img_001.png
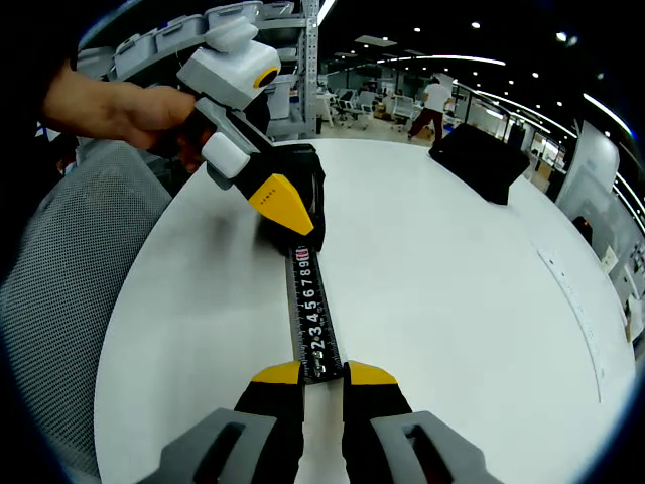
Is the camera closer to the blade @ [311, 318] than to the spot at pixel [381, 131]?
Yes.
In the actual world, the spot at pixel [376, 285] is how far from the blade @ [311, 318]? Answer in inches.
2.7
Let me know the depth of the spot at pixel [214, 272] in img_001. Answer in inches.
7.1
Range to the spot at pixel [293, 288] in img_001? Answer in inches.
6.1
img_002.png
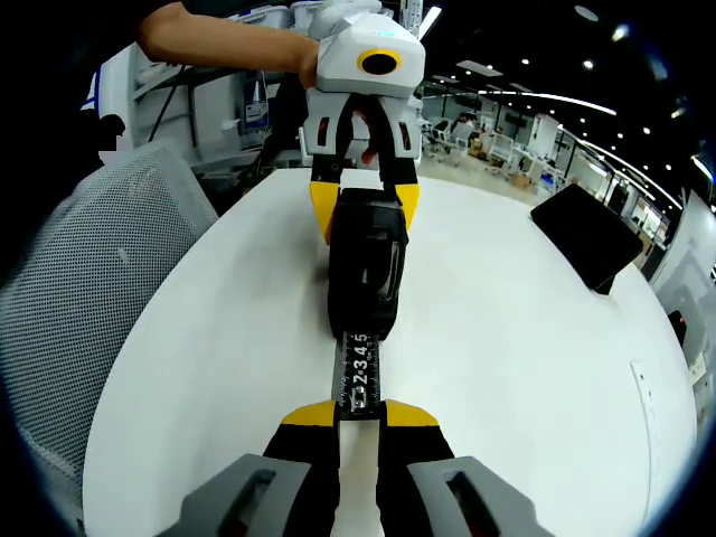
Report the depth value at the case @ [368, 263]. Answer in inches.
5.3
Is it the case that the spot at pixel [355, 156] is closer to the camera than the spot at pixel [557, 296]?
No.
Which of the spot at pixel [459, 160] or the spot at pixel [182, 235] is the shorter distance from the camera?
spot at pixel [182, 235]
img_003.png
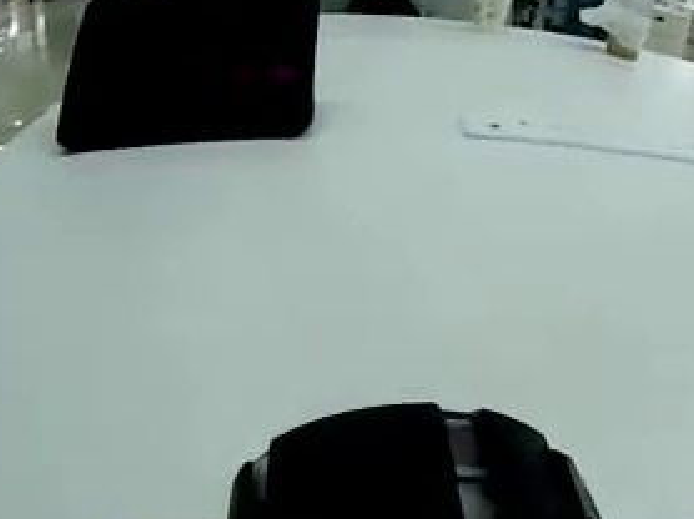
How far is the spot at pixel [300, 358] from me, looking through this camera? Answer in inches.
9.2
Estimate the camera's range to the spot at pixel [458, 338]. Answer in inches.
9.5
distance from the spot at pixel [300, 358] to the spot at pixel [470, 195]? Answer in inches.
7.3
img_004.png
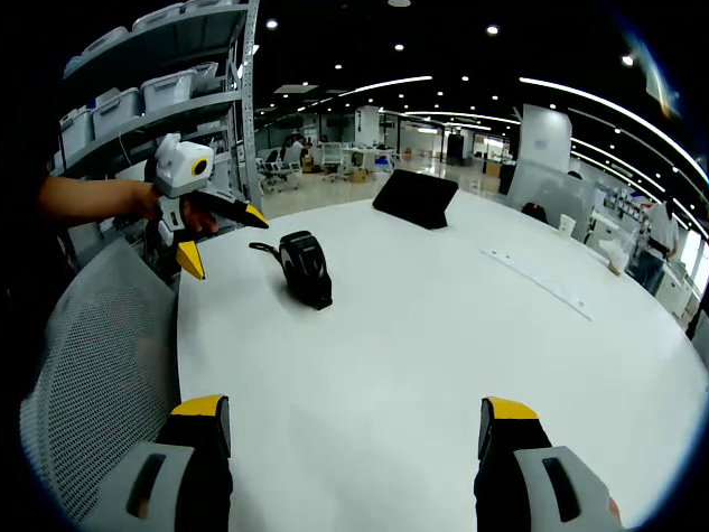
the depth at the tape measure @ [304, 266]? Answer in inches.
11.7
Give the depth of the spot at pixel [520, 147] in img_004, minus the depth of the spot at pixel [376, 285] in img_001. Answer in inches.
140.6
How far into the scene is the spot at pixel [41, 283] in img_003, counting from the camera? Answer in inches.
11.2
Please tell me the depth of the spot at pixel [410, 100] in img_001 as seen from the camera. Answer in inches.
124.1
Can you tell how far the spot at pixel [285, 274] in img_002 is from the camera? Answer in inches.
8.3
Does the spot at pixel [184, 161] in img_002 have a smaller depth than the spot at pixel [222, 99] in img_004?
Yes.
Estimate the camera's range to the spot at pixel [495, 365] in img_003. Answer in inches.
9.0
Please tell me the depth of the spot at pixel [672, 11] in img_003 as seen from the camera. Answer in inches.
164.2
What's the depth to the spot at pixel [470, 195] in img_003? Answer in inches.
14.1
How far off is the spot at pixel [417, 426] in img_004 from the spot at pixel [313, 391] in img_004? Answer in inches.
4.1
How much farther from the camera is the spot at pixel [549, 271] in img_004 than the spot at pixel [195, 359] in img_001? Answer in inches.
11.3
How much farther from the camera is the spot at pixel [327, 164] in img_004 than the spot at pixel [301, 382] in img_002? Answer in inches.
164.4
